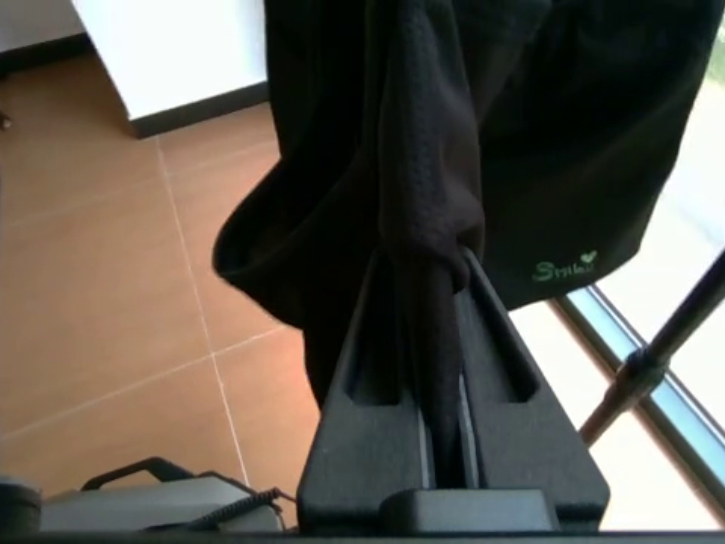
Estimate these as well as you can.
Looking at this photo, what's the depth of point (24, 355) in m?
roughly 1.36 m
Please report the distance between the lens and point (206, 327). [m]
roughly 1.39 m
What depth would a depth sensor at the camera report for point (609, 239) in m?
roughly 0.59 m
